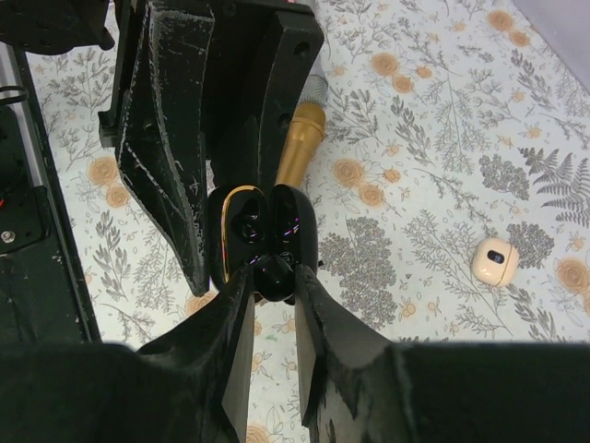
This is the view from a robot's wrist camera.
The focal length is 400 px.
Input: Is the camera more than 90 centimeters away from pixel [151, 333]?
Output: No.
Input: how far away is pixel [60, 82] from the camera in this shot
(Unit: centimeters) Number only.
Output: 52.6
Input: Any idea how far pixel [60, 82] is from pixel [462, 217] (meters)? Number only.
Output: 0.554
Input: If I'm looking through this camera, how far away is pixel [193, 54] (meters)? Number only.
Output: 0.145
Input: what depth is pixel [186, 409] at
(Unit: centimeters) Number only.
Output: 5.1
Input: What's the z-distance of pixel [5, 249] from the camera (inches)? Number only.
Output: 17.0
